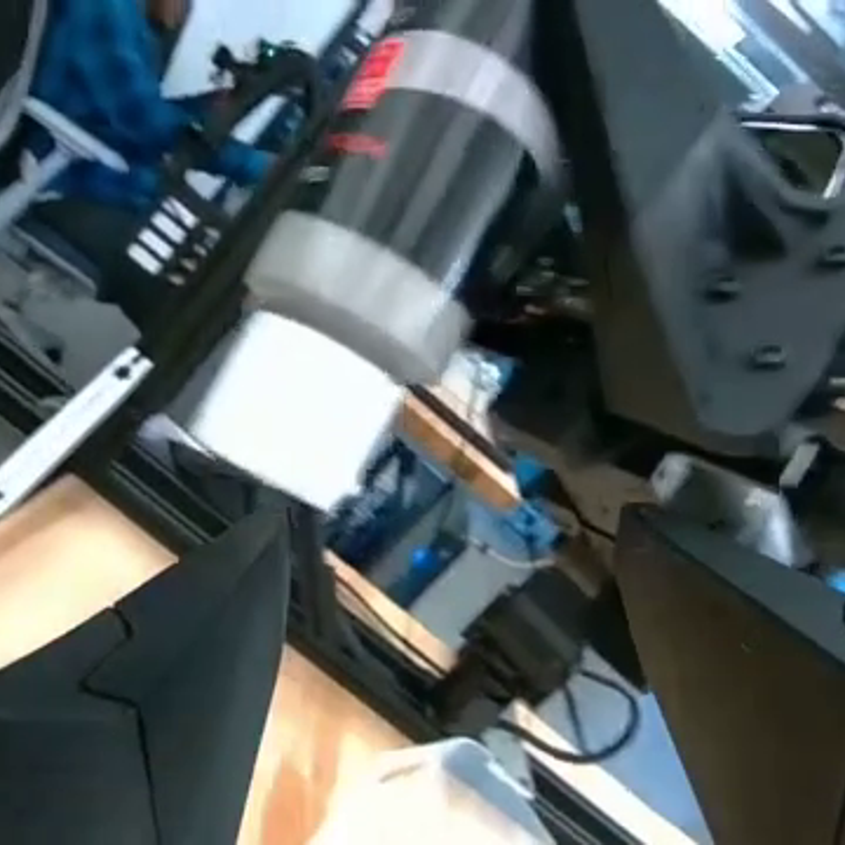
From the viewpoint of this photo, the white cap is 11 cm away.
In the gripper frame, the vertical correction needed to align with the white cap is 2 cm up.
